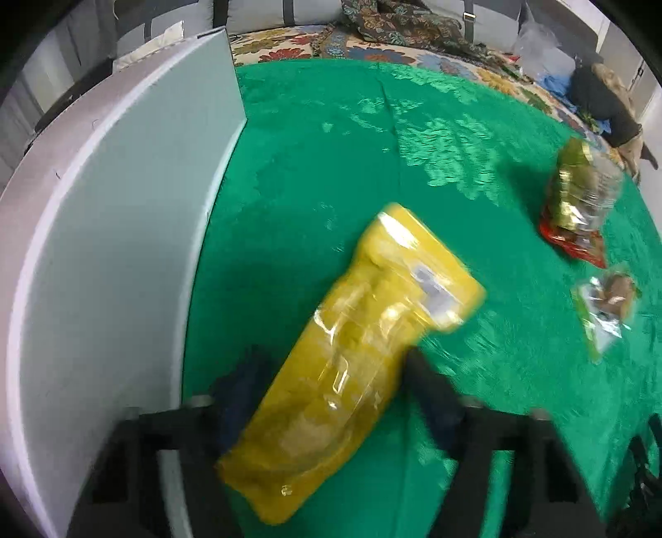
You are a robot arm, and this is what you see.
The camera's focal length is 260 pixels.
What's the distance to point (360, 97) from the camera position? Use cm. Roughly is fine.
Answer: Maybe 21 cm.
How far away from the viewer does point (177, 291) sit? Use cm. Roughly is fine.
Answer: Around 12 cm.
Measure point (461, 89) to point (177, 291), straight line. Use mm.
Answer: Best guess: 382 mm.
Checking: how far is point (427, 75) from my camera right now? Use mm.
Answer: 241 mm.
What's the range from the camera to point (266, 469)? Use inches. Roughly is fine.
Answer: 3 in, roughly.
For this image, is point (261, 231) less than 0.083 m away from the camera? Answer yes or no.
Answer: No.
